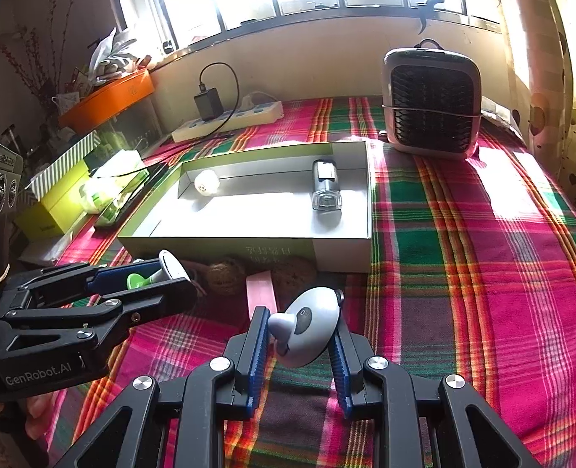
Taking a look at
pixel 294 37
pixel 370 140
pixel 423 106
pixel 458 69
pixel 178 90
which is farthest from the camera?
pixel 178 90

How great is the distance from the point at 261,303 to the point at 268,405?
0.06m

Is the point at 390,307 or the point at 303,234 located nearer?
the point at 390,307

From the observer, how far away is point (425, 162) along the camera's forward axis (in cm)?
26.8

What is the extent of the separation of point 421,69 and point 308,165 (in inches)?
6.84

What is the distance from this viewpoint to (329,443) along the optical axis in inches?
4.09

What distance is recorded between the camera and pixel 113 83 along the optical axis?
410 mm

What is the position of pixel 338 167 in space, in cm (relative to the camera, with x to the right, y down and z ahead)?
(5.7, -7.6, 28.2)

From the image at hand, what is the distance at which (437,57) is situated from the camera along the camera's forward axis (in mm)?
191

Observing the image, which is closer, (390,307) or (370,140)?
(390,307)

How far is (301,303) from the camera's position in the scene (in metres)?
0.11

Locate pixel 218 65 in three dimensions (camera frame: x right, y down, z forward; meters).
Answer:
(-0.173, -0.417, 0.522)

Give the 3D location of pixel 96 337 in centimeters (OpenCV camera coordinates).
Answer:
(-7.2, 3.7, 7.1)

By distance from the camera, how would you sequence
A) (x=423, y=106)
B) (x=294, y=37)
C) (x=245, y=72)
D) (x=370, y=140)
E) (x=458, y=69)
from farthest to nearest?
(x=245, y=72) → (x=294, y=37) → (x=370, y=140) → (x=423, y=106) → (x=458, y=69)

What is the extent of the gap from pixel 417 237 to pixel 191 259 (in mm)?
191

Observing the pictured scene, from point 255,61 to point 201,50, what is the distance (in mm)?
151

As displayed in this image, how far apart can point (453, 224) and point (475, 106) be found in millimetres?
144

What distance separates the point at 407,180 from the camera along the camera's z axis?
252 millimetres

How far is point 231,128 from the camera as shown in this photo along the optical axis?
0.49 metres

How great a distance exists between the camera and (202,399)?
0.06 m

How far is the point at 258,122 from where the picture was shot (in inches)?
18.40

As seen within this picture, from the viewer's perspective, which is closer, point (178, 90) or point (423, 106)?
point (423, 106)

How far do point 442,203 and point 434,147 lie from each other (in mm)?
88
